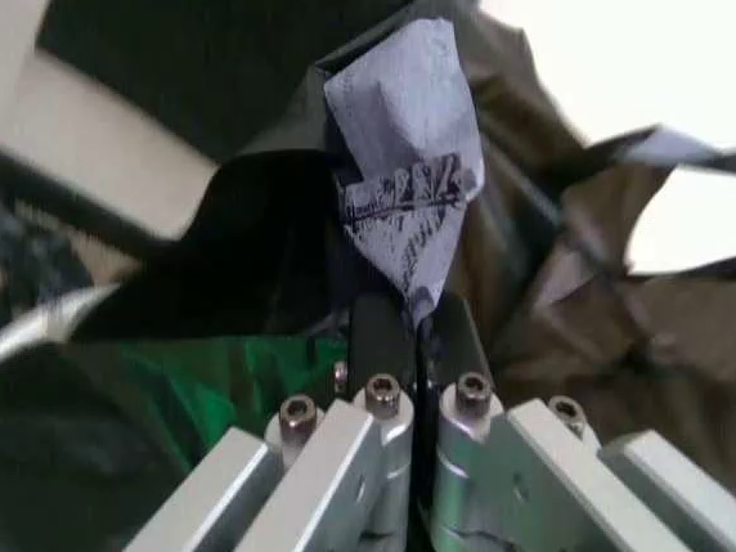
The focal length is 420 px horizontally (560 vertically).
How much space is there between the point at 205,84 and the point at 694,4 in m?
0.533

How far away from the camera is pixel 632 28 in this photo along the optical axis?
0.477 m

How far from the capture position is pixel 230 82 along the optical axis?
1.254 feet

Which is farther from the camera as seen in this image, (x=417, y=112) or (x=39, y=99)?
(x=39, y=99)

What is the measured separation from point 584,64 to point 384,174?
18.56 inches

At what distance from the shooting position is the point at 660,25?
1.583 ft

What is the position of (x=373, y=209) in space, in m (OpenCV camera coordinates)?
(0.002, -0.016, 0.130)

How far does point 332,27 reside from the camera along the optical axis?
0.370 metres

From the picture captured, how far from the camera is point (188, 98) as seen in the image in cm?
38.1

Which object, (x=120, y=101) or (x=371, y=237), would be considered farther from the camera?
(x=120, y=101)

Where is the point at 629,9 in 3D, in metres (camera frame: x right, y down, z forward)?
(0.286, -0.218, 0.459)

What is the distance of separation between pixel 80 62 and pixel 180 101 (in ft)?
0.256

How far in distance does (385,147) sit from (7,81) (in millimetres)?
402

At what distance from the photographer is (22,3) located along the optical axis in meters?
0.321

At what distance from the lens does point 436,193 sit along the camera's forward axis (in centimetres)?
11.2

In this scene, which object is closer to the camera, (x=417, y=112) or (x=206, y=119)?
(x=417, y=112)

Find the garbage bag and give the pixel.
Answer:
(521,164)

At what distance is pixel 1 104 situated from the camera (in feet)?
1.214
